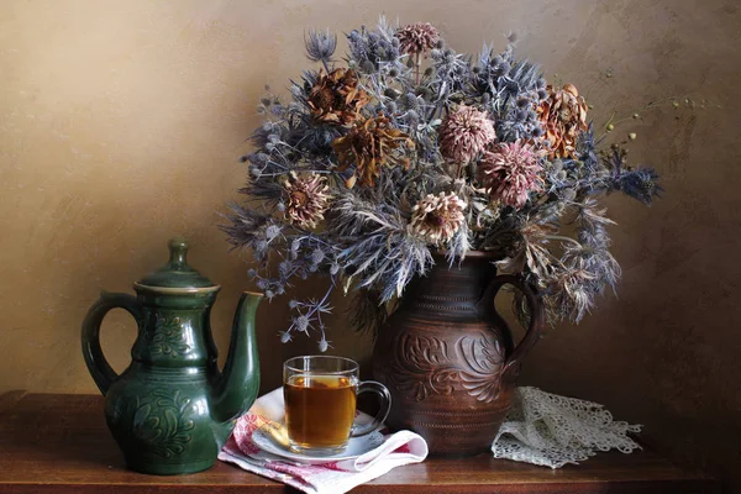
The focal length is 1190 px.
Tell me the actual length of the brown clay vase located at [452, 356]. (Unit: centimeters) 21.8
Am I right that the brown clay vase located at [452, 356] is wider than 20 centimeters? No
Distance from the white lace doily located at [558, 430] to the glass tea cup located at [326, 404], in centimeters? 28.0
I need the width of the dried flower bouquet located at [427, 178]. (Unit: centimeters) 42.7
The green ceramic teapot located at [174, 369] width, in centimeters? 17.5
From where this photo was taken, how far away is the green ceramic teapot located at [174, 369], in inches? 48.2
